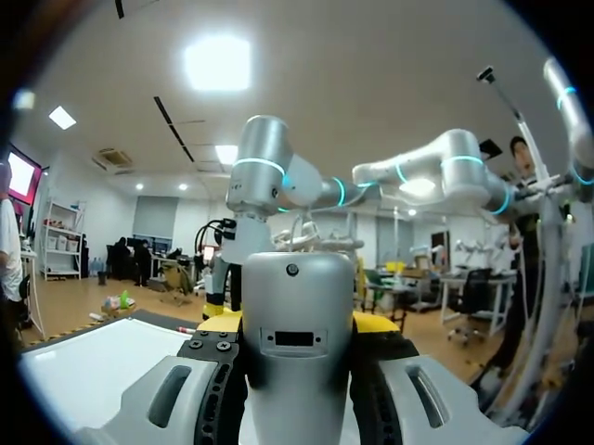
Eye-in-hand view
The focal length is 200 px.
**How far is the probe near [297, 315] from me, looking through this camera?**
7 cm

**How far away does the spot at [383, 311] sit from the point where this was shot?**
326 cm

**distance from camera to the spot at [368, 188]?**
65 cm

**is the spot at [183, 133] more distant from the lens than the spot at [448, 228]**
No

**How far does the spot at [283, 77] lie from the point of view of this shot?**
148 cm

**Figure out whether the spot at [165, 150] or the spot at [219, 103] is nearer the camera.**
The spot at [219, 103]

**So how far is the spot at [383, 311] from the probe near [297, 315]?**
386 cm

